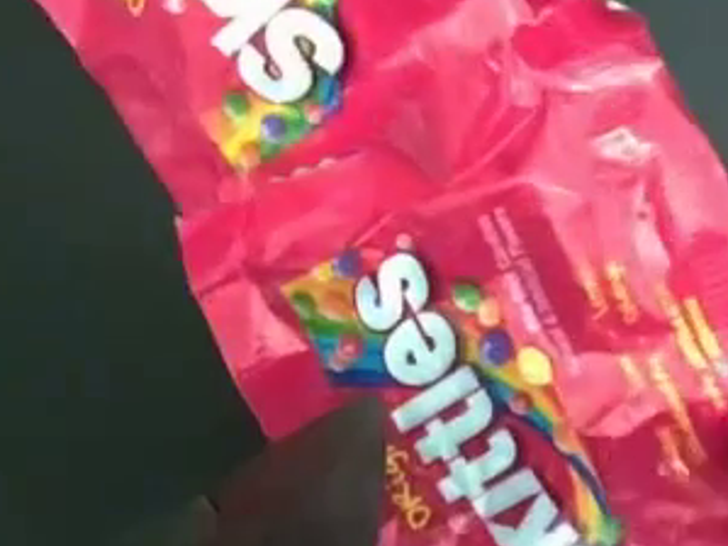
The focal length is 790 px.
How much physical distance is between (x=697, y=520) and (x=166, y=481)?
8.1cm

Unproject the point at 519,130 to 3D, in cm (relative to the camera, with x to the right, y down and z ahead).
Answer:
(2.1, -1.9, 10.6)

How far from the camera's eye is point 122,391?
131 millimetres

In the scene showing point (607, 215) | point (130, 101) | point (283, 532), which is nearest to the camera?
point (283, 532)

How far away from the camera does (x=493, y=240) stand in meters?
0.105

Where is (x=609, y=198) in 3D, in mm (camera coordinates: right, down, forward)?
(33, -10, 103)

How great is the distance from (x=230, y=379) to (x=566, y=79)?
6.8 cm

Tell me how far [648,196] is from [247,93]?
2.32 inches

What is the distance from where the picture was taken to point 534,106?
0.347 ft

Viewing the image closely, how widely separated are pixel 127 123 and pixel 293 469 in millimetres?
66

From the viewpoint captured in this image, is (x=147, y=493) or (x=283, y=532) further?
(x=147, y=493)

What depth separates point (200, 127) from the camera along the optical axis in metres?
0.121

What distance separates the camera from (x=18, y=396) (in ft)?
0.444

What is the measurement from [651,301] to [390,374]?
37 mm

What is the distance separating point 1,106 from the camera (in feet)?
0.444

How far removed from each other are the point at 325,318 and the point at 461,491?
3.1cm

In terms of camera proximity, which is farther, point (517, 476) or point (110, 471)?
point (110, 471)

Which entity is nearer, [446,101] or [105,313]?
[446,101]

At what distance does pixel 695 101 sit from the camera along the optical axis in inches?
4.32

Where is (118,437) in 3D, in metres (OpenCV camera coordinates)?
(-0.038, 0.026, 0.132)

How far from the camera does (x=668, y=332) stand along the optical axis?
10.1cm

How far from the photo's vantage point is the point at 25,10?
134mm

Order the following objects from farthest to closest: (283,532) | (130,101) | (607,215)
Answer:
(130,101), (607,215), (283,532)
